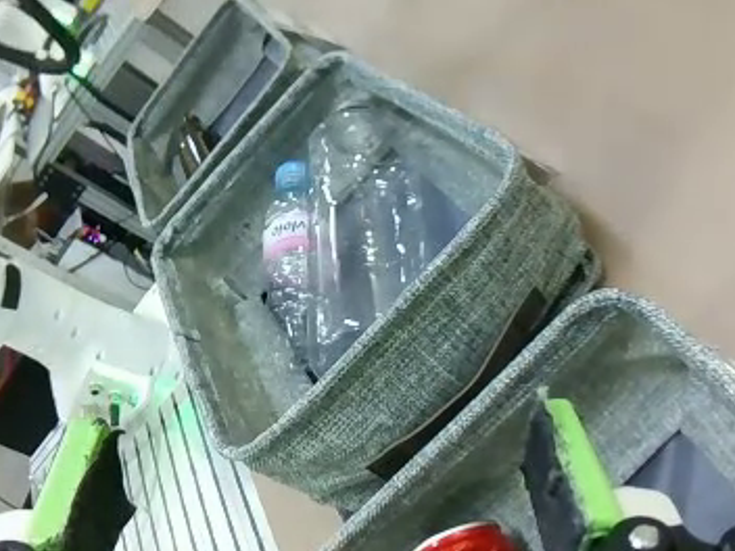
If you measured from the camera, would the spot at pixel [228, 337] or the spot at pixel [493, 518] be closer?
spot at pixel [493, 518]
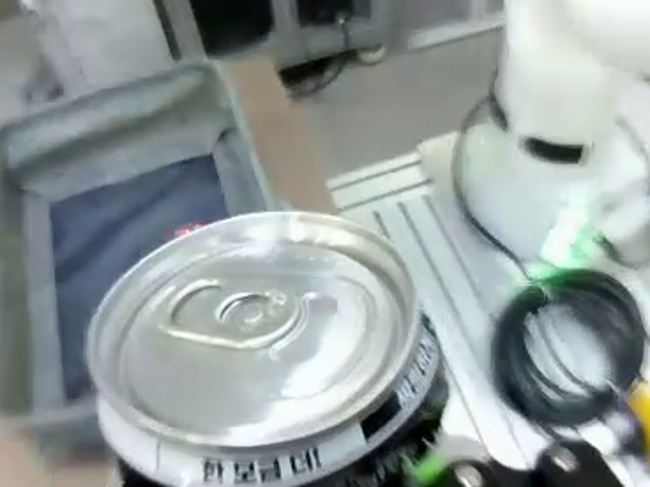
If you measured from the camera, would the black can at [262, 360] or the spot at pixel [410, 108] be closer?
black can at [262, 360]
